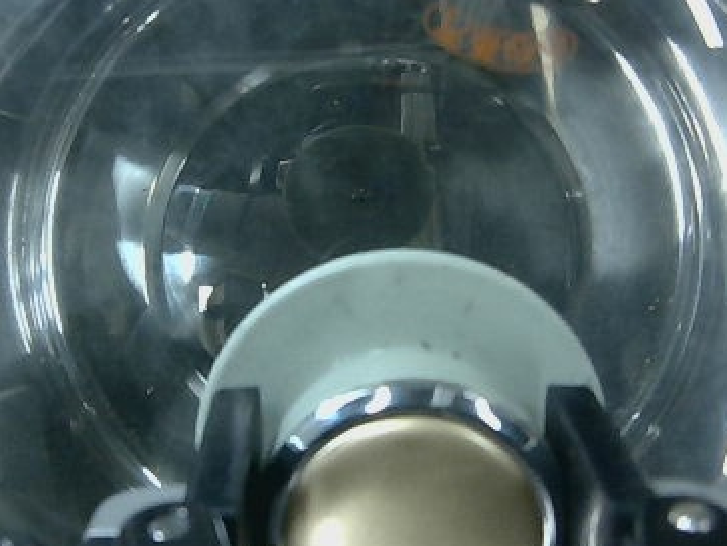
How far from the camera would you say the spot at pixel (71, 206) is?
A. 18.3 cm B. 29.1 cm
B. 29.1 cm
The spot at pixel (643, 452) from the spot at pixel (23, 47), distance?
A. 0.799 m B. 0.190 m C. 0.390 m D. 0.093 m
B. 0.190 m
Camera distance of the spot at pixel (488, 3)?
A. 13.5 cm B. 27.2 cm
B. 27.2 cm
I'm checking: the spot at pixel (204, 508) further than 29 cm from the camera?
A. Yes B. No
B. No
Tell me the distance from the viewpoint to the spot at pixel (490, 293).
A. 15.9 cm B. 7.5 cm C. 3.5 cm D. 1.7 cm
A. 15.9 cm
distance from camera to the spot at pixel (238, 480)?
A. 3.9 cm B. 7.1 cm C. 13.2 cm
C. 13.2 cm
